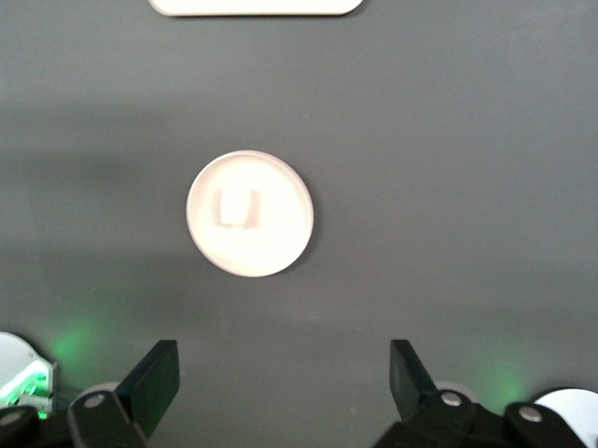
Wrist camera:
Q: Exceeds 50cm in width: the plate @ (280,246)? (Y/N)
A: N
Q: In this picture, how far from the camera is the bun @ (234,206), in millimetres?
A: 532mm
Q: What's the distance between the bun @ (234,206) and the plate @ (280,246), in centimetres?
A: 9.8cm
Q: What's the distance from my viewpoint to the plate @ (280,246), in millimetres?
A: 572mm
